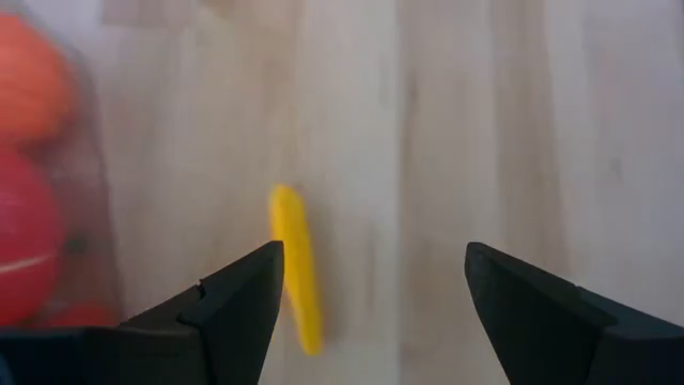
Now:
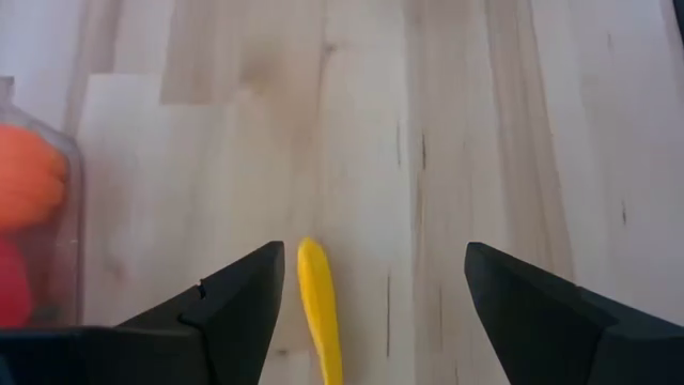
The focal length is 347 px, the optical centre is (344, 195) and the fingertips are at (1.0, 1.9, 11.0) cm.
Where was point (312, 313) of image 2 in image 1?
[288, 271]
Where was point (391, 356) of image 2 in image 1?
[372, 315]
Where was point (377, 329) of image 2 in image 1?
[358, 288]
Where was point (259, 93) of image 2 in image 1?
[222, 17]
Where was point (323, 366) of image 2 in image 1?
[300, 324]
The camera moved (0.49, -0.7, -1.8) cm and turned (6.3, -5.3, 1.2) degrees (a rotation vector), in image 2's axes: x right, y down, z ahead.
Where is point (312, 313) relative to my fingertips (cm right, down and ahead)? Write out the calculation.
Match in image 1: (288, 271)
Lens distortion: small
Without the rotation = (288, 271) rotated by (-6.3, 5.3, -1.2) degrees = (321, 312)
Shift in x = 321 - 312 = 9 px, too small to triangulate
Estimated depth: about 15.0 cm
Right of the camera = (x - centre x) * depth / focal length = (312 - 344) * 15.0 / 347 = -1.4 cm
Down from the camera = (y - centre y) * depth / focal length = (313 - 195) * 15.0 / 347 = 5.1 cm
Offset = (right, down, depth) - fingertips = (-1.4, 5.1, 15.0) - (1.0, 1.9, 11.0) = (-2.4, 3.2, 4.0) cm
Between the fingers? no
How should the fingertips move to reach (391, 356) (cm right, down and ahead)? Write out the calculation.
Match in image 1: (372, 315)
Lens distortion: small
Without the rotation = (372, 315) rotated by (-6.3, 5.3, -1.2) degrees = (410, 360)
Shift in x = 410 - 391 = 19 px
Pixels from centre = 410 - 344 = 66 px
Depth = (focal length * move right - pixels from centre * move ahead) / shift = (347 * 0.49 - 66 * (-1.8)) / 19 = (170.03 - (-118.8)) / 19 = 288.83 / 19 = 15.2 cm
Right of the camera = (x - centre x) * depth / focal length = (391 - 344) * 15.2 / 347 = 2.1 cm
Down from the camera = (y - centre y) * depth / focal length = (356 - 195) * 15.2 / 347 = 7.1 cm
Offset = (right, down, depth) - fingertips = (2.1, 7.1, 15.2) - (1.0, 1.9, 11.0) = (1.1, 5.2, 4.2) cm
Between the fingers? no
